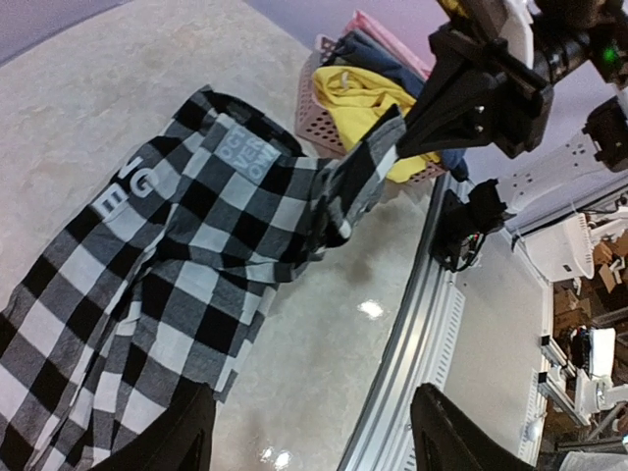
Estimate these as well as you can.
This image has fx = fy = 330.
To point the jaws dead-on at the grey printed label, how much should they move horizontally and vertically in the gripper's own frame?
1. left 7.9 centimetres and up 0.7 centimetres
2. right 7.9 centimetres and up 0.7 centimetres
1.
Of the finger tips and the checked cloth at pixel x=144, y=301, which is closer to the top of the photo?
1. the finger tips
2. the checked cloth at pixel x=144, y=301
2.
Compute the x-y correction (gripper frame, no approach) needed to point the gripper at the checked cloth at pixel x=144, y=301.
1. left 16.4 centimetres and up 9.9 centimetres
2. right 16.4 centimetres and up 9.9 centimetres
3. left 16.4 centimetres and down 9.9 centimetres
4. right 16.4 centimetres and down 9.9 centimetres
3.
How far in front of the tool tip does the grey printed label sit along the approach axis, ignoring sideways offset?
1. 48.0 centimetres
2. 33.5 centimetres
2.
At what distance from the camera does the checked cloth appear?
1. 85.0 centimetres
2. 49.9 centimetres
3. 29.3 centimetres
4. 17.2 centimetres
3.
